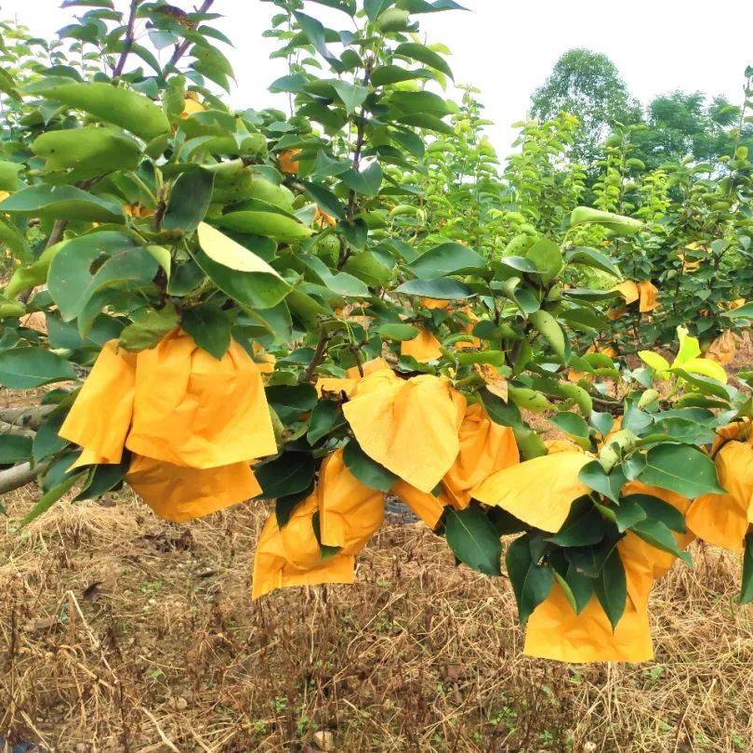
Say the depth of the green leaf near (109, 105). Use centimetres. Use a full sentence.
Answer: From the lens, the green leaf near (109, 105) is about 83.2 cm away.
Along its longest axis, how long is the green leaf near (109, 105) in centimetres? Use a full sentence.
Answer: The length of the green leaf near (109, 105) is about 14.1 cm.
